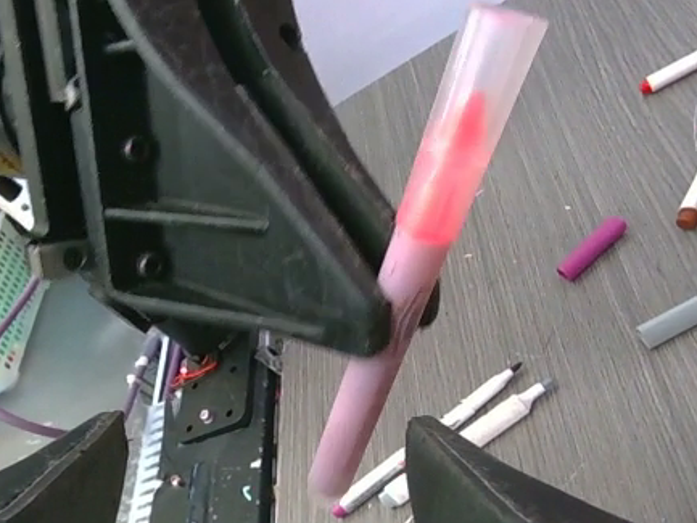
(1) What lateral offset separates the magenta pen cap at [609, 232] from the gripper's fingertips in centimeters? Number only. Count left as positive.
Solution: -18.8
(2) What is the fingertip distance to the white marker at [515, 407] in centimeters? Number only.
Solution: 22.1
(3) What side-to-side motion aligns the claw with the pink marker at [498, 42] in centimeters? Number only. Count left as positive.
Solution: -3.6
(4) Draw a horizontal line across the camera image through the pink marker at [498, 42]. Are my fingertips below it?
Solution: yes
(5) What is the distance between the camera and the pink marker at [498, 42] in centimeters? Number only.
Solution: 9.5
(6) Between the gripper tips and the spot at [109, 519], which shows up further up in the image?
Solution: the gripper tips
